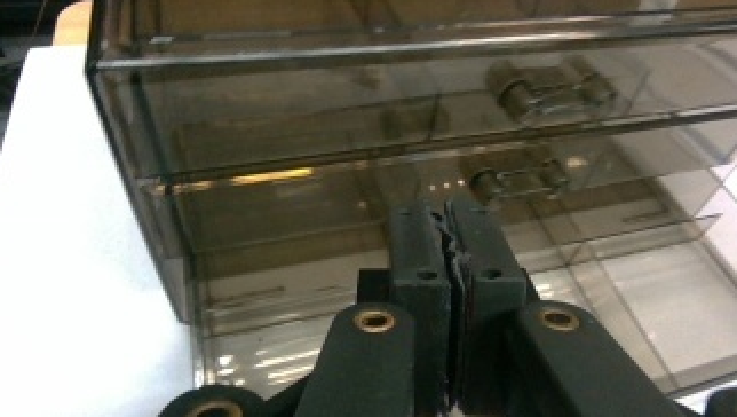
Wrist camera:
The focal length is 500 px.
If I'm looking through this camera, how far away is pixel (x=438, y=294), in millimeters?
It's 78 mm away.
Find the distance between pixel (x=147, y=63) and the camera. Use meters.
Close to 0.111 m.
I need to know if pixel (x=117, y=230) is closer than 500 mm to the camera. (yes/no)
yes
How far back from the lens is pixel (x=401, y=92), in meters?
About 0.135 m from the camera.
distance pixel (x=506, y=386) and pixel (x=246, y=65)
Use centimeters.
Approximately 8.9 cm.
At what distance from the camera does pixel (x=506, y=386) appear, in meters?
0.078 m.
